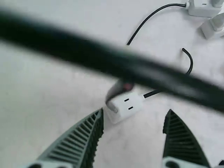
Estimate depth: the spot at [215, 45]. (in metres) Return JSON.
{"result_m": 0.259}
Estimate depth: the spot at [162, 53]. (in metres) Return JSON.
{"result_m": 0.254}
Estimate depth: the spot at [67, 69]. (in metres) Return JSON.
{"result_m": 0.242}
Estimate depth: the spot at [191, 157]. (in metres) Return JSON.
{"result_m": 0.080}
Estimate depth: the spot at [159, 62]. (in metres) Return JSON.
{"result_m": 0.249}
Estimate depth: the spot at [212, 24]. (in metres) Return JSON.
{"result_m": 0.242}
